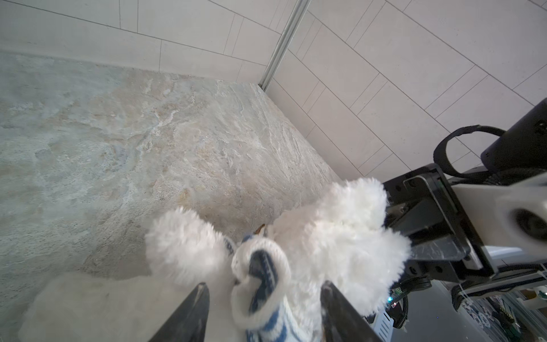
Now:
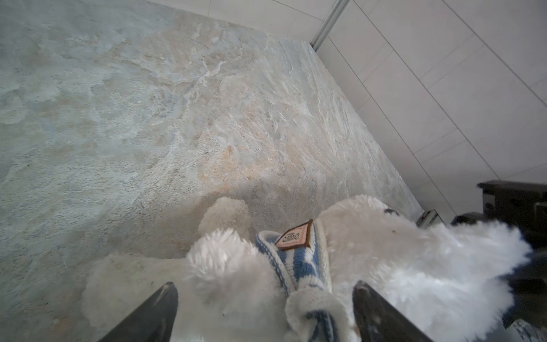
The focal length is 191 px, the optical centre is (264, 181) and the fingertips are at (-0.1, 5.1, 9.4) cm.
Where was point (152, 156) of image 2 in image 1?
[104, 212]
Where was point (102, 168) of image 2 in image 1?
[49, 233]
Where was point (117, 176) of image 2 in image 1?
[65, 238]
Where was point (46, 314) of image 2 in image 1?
out of view
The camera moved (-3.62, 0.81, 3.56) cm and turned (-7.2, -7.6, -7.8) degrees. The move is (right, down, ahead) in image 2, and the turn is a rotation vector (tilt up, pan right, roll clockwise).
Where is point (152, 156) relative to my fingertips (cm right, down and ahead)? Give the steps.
Same point in image 1: (104, 212)
Lens distortion: small, but non-square pixels can throw off triangulation
Estimated depth ≈ 28.1 cm
Right of the camera ≈ -16.4 cm
Down from the camera ≈ -3.5 cm
Offset = (right, down, depth) - fingertips = (-16.4, -3.5, 28.1) - (-0.1, 5.1, 9.4) = (-16.3, -8.6, 18.7) cm
Between the fingers? no
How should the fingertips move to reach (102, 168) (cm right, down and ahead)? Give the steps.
Same point in image 1: (49, 233)
Lens distortion: small, but non-square pixels can throw off triangulation
Estimated depth ≈ 24.6 cm
Right of the camera ≈ -20.7 cm
Down from the camera ≈ -1.7 cm
Offset = (right, down, depth) - fingertips = (-20.7, -1.7, 24.6) - (-0.1, 5.1, 9.4) = (-20.6, -6.8, 15.2) cm
Between the fingers? no
